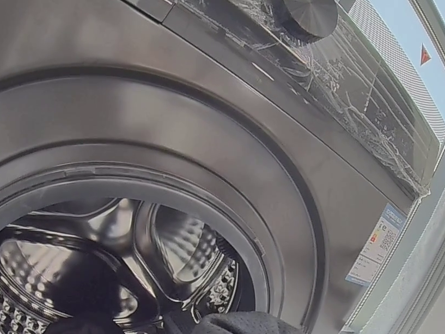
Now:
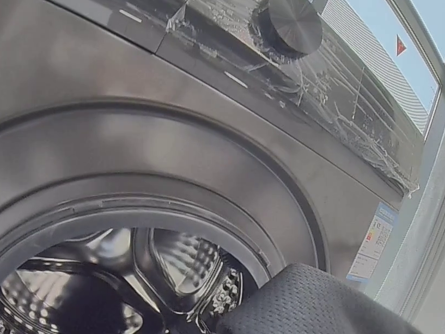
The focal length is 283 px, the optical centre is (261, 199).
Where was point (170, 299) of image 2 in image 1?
[167, 286]
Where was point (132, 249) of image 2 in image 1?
[132, 230]
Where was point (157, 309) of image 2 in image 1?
[153, 295]
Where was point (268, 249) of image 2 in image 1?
[265, 238]
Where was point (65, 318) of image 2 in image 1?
[61, 293]
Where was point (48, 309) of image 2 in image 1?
[45, 284]
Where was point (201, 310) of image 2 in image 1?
[198, 300]
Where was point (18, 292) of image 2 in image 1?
[17, 263]
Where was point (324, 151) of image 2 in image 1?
[332, 141]
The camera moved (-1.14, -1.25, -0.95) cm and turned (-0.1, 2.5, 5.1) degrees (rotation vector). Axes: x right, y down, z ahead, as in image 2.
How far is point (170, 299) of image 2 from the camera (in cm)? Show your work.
Match in image 1: (167, 286)
Lens distortion: too large to triangulate
Depth ≈ 57.1 cm
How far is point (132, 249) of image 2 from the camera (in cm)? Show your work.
Match in image 1: (132, 230)
Lens distortion: too large to triangulate
Depth ≈ 48.5 cm
